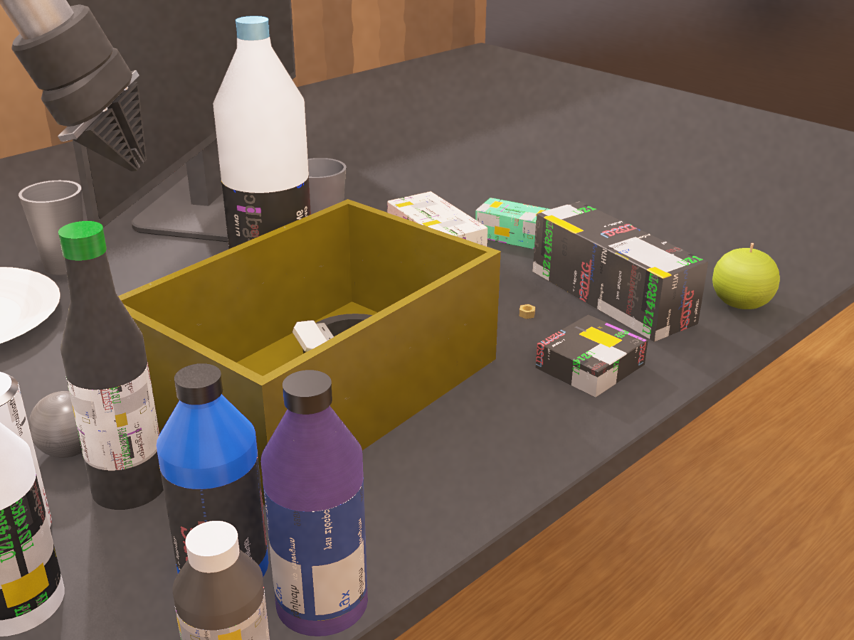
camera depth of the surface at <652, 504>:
184.8 cm
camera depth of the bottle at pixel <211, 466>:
62.7 cm
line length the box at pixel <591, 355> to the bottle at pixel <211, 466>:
42.1 cm
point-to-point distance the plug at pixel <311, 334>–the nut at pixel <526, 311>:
24.6 cm
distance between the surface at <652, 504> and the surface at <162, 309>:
125.0 cm
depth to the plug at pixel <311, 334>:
92.6 cm
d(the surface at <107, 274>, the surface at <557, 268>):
55.5 cm
